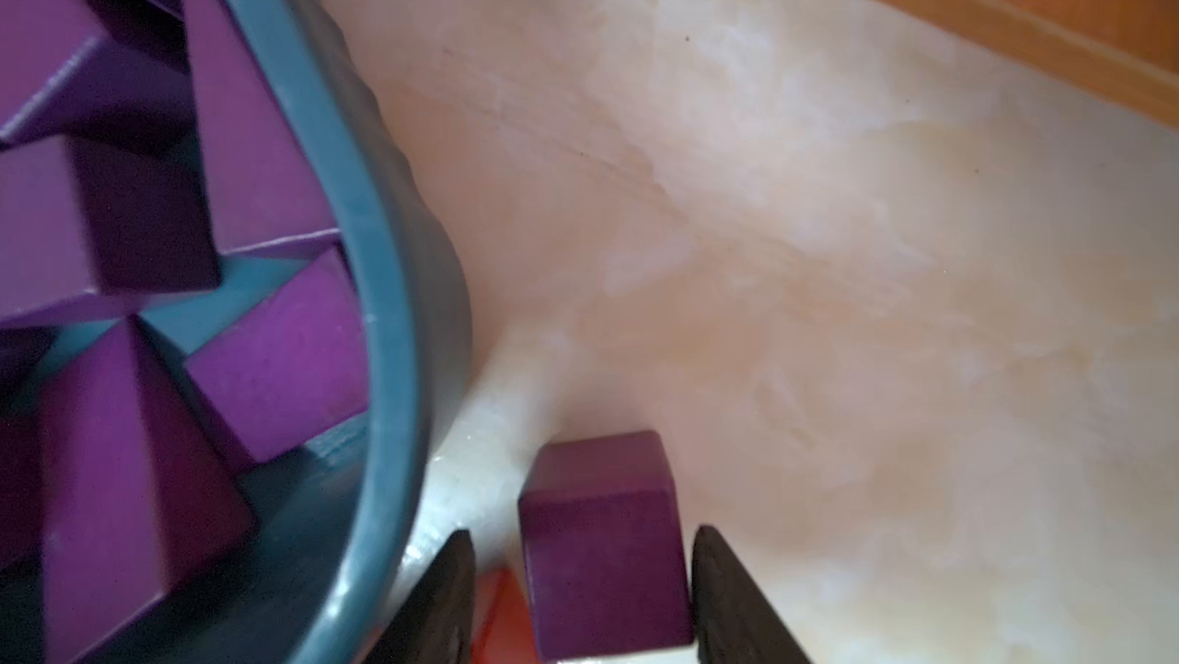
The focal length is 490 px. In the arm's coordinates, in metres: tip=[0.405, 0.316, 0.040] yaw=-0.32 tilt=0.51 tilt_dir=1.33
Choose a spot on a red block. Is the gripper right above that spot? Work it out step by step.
Red block: at (503, 659)
Spot straight below the gripper: (579, 558)
Gap right in the picture ≈ -0.016 m
Gap up in the picture ≈ -0.020 m
Picture right, in the arm's axes = (cos(yaw), sin(yaw)) = (cos(-0.32), sin(-0.32)) = (0.949, -0.315)
Picture up, in the arm's axes = (-sin(yaw), cos(yaw)) = (0.315, 0.949)
Move = gap right × picture right + gap up × picture up = -0.016 × (0.949, -0.315) + (-0.020) × (0.315, 0.949) = (-0.021, -0.014) m
New position = tip + move = (0.405, 0.316) + (-0.021, -0.014) = (0.384, 0.302) m
Length of the move = √((-0.021)² + (-0.014)²) = 0.025 m
Lined up (within 0.02 m)? 0.025 ≥ 0.02, so no
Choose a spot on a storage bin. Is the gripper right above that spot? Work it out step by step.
Storage bin: at (373, 222)
Spot straight below the gripper: (579, 558)
Gap right in the picture ≈ -0.021 m
Gap up in the picture ≈ 0.054 m
Picture right, in the arm's axes = (cos(yaw), sin(yaw)) = (cos(-0.32), sin(-0.32)) = (0.949, -0.315)
Picture up, in the arm's axes = (-sin(yaw), cos(yaw)) = (0.315, 0.949)
Move = gap right × picture right + gap up × picture up = -0.021 × (0.949, -0.315) + 0.054 × (0.315, 0.949) = (-0.003, 0.058) m
New position = tip + move = (0.405, 0.316) + (-0.003, 0.058) = (0.402, 0.374) m
Length of the move = √((-0.003)² + 0.058²) = 0.058 m
Lined up (within 0.02 m)? 0.058 ≥ 0.02, so no
